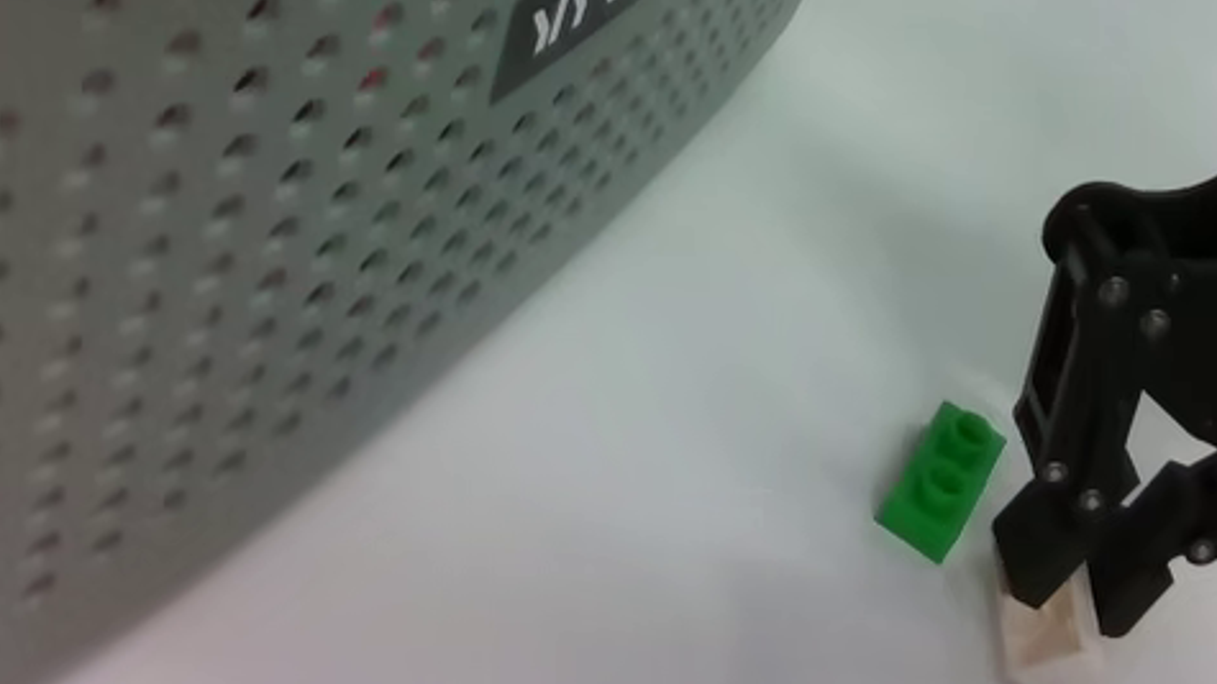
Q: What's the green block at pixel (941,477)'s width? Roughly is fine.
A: Approximately 16 mm
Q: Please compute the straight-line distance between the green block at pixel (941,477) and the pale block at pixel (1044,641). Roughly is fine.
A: Approximately 35 mm
